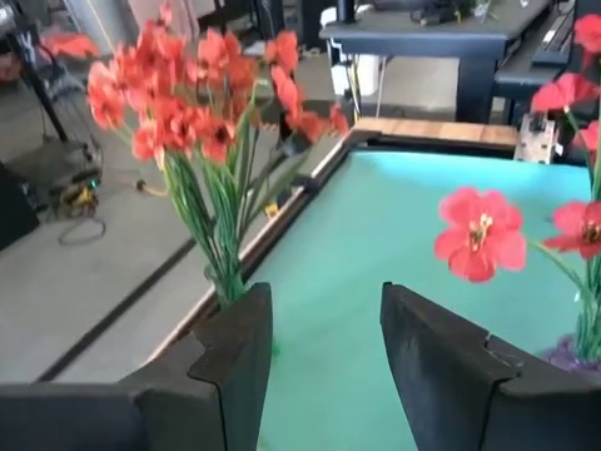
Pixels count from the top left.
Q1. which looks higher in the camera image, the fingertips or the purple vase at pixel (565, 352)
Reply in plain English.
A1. In the camera image, the fingertips appear higher than the purple vase at pixel (565, 352).

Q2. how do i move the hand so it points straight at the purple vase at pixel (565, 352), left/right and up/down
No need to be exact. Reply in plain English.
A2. You'd go 17cm right and 11cm down.

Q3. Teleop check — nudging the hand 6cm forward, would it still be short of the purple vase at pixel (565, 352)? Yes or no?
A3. Yes.

